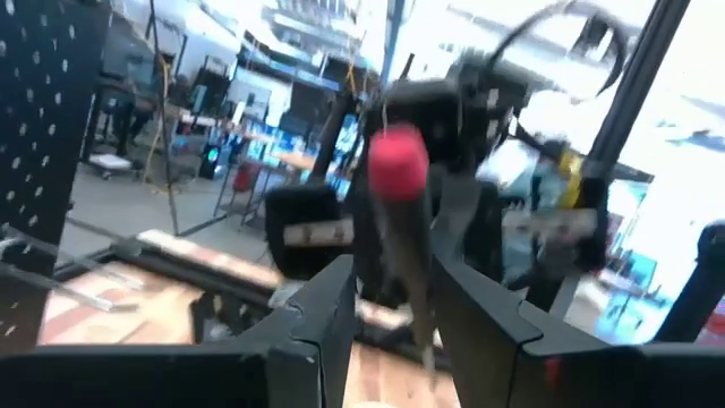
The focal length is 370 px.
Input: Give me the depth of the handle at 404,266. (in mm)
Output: About 113 millimeters.
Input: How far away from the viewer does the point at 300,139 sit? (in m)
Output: 5.059 meters from the camera.
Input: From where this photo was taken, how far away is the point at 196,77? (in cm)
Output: It's roughly 485.1 centimeters from the lens.
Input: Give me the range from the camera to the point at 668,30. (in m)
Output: 0.577 meters from the camera.
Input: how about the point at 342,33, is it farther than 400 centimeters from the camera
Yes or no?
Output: Yes.
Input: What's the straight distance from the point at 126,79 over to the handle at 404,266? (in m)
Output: Roughly 4.681 meters.
